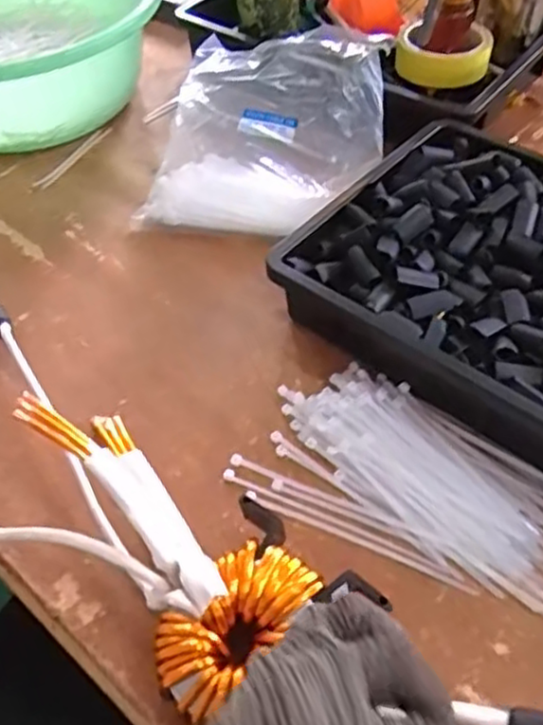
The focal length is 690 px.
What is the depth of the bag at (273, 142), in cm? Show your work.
Endpoints: (164, 146), (382, 146)
True span ≈ 20.6 cm
Span in the image = 382 - 164 = 218 px
Depth = focal length × true span / span in the image = 690 × 20.6 / 218 = 65.2 cm
